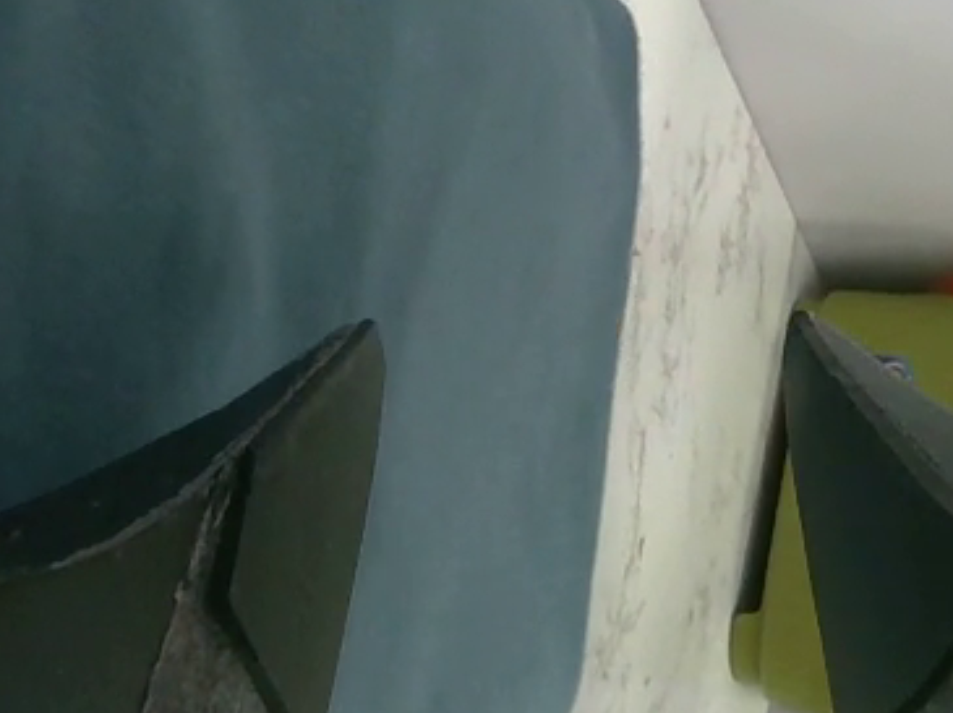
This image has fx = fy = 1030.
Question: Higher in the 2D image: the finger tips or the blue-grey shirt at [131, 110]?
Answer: the blue-grey shirt at [131, 110]

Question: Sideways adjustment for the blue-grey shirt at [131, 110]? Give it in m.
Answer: left: 0.057 meters

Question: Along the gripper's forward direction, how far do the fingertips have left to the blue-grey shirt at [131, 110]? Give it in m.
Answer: 0.013 meters

